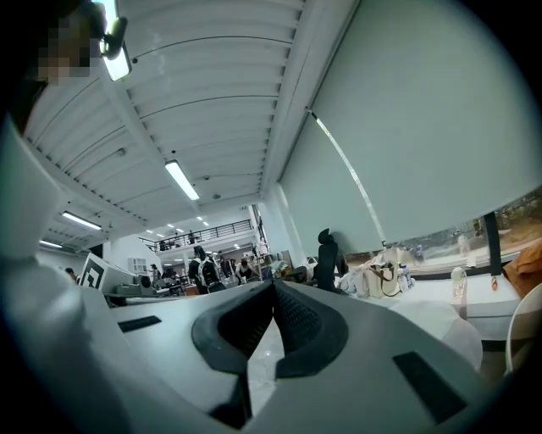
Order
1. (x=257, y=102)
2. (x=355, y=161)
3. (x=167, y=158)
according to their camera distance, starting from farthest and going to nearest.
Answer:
(x=167, y=158) → (x=257, y=102) → (x=355, y=161)

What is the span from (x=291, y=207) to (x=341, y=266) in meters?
1.506

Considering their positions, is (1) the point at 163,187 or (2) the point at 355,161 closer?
(2) the point at 355,161

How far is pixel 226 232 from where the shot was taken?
4465 millimetres

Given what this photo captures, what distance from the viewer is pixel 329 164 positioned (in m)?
1.385

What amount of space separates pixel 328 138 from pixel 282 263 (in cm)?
237.1

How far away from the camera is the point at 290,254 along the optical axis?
2807mm

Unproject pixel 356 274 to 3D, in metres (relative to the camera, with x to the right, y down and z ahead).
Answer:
(0.791, 0.520, 1.035)

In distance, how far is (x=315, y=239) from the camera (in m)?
2.044

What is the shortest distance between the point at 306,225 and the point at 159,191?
3.232 meters

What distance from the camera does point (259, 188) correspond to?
372.4 cm

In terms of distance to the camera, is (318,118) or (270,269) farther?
(270,269)

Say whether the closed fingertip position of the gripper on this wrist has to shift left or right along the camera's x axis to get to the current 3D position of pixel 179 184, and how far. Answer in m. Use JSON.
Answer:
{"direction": "left", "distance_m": 1.638}

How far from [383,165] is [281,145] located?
166.5 cm

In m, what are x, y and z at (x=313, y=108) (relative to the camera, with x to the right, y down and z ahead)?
(0.522, -1.416, 1.289)

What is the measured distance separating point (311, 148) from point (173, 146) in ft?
6.911

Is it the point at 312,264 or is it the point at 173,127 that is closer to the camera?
the point at 173,127

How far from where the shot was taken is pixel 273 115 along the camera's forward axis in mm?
1701

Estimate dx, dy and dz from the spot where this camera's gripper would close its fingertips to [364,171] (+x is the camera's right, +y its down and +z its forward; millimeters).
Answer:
(841, -490, 869)

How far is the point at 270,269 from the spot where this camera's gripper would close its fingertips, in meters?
2.654

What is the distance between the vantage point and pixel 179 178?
1795mm

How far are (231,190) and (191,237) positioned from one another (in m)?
2.658

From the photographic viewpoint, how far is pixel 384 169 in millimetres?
787

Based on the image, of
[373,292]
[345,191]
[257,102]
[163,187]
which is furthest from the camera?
[163,187]

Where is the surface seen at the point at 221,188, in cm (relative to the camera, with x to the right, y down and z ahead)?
(-132.3, -79.6, 309.3)

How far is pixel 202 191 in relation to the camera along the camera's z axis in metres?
2.931

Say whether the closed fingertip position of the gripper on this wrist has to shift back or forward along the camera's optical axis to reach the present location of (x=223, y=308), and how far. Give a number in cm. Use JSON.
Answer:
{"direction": "back", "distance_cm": 4.3}
